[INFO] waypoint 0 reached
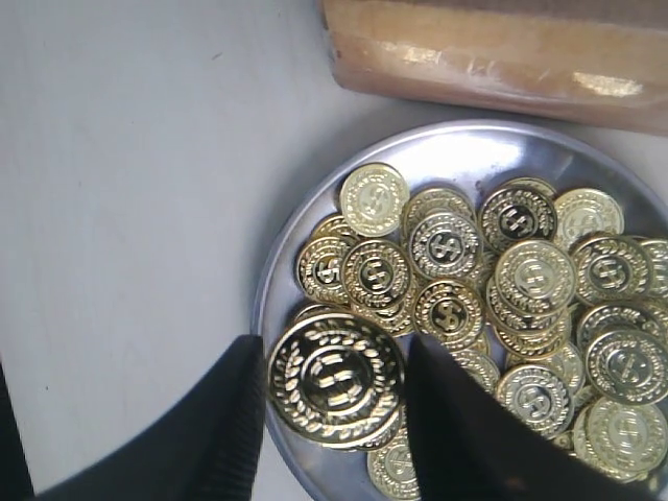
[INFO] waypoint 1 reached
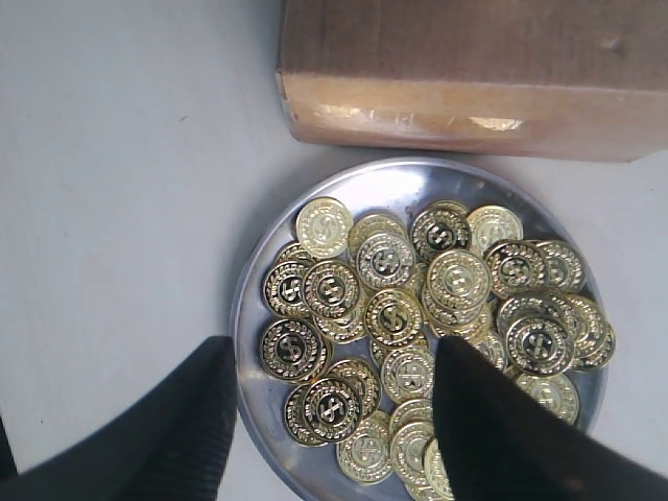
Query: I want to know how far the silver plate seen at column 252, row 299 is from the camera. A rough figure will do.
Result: About 29 cm.
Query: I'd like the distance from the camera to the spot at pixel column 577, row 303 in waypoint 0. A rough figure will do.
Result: About 24 cm.
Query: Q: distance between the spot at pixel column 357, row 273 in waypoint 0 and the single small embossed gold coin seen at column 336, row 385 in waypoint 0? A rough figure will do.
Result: About 12 cm apart.
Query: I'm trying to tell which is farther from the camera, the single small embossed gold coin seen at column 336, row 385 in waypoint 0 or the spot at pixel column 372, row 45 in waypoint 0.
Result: Farther: the spot at pixel column 372, row 45 in waypoint 0
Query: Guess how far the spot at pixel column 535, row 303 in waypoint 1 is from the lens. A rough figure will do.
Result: Looks like 28 cm.
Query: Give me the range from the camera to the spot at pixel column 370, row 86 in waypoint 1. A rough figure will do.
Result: Approximately 21 cm.
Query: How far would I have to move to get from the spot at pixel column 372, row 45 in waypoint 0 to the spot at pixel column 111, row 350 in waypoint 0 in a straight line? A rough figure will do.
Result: Estimated: 20 cm.
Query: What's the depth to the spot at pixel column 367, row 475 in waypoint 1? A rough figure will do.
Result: The depth is 28 cm.
